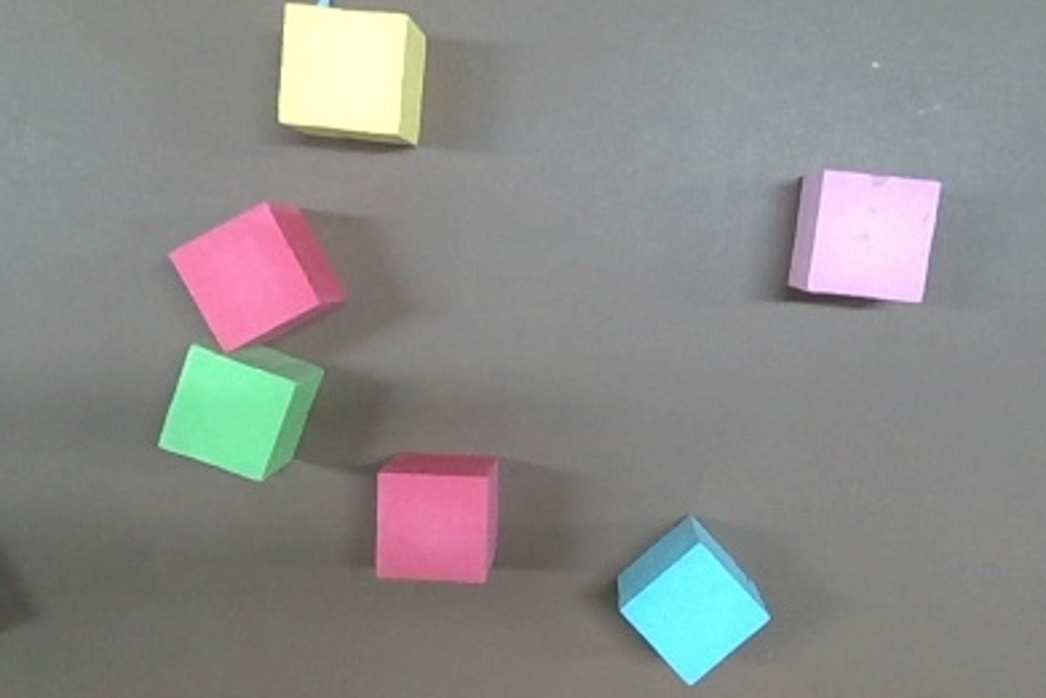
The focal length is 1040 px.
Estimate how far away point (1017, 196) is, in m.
0.57
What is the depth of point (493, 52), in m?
0.57
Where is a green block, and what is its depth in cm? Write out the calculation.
Pixel: (242, 405)
Opposite edges: (221, 466), (260, 350)
Apparent span = sqrt((260 - 221)^2 + (466 - 350)^2) = 122 px
Real span: about 6.7 cm
Distance from the camera = focal length * real span / apparent span = 1040 * 6.7 / 122 = 57.1 cm
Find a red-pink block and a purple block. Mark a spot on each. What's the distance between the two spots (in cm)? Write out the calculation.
Red-pink block: at (260, 276), depth: about 53.9 cm
Purple block: at (868, 228), depth: about 52.3 cm
Gap across the image: about 31.3 cm
Depth gap = 53.9 - 52.3 = 1.6 cm
Straight-line distance = sqrt(gap across the image^2 + depth gap^2) = sqrt(31.3^2 + 1.6^2) = 31.3 cm
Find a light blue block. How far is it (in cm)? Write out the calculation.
Pixel: (688, 597)
Opposite edges: (648, 552), (733, 649)
Apparent span = sqrt((733 - 648)^2 + (649 - 552)^2) = 129 px
Real span: about 7.2 cm
Distance from the camera = focal length * real span / apparent span = 1040 * 7.2 / 129 = 58.0 cm
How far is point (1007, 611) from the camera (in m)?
0.61
